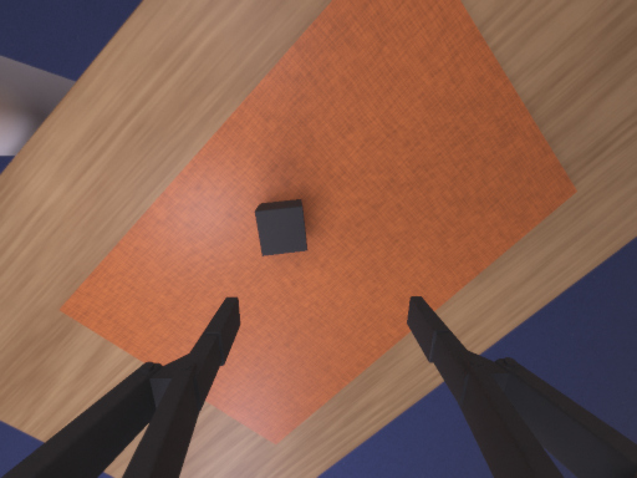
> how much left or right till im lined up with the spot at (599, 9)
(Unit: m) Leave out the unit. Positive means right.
0.262
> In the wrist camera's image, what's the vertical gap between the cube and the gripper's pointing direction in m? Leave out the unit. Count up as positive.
0.031
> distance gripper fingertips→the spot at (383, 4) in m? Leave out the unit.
0.261
